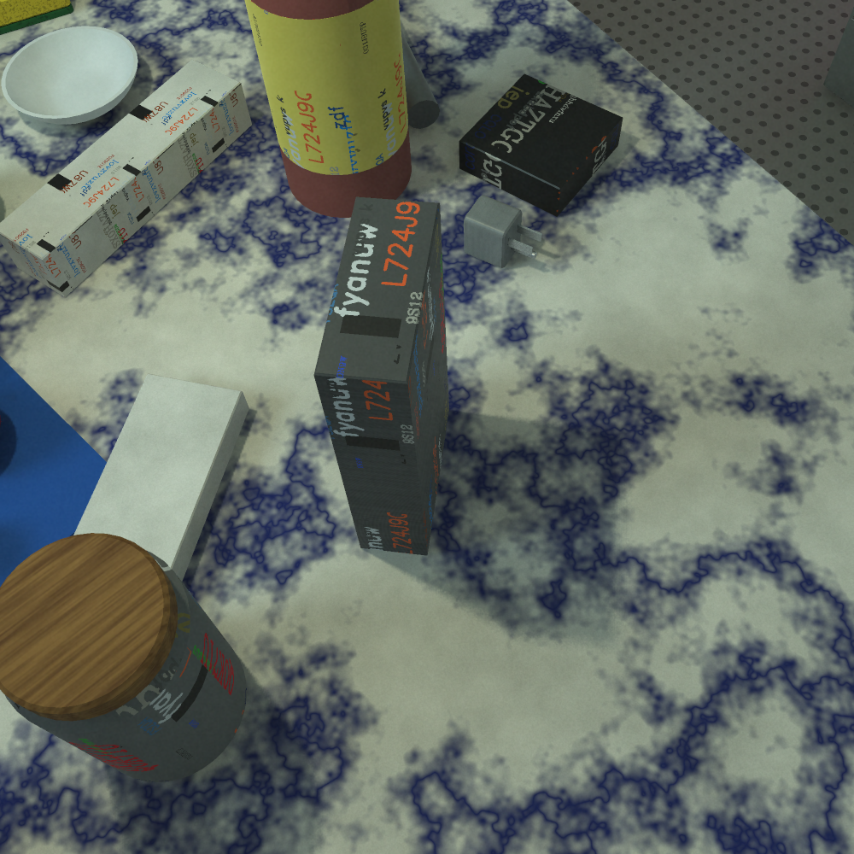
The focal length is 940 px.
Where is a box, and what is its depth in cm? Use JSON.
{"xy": [125, 178], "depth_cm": 61.6}
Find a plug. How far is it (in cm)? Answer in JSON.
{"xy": [496, 232], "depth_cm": 58.6}
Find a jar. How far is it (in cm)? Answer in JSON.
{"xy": [118, 658], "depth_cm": 35.6}
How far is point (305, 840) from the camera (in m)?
0.45
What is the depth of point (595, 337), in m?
0.58
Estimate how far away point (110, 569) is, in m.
0.37
